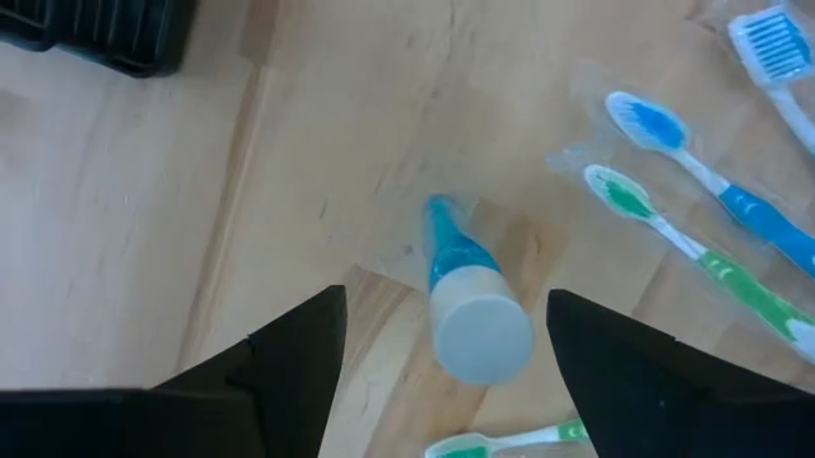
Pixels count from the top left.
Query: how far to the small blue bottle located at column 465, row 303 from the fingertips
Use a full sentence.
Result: The small blue bottle located at column 465, row 303 is located 18 millimetres from the end effector's fingertips.
